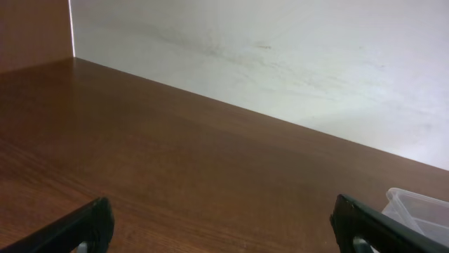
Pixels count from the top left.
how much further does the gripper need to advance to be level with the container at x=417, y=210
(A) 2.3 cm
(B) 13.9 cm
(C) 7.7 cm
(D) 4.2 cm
B
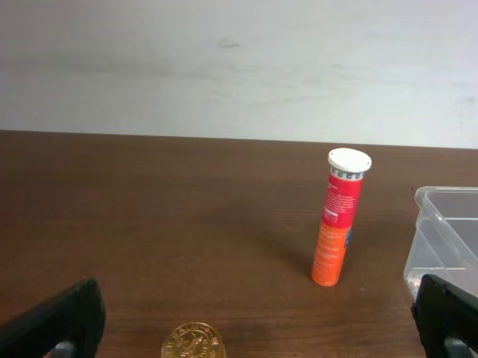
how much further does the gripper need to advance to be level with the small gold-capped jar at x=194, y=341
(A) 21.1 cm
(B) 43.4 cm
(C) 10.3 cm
C
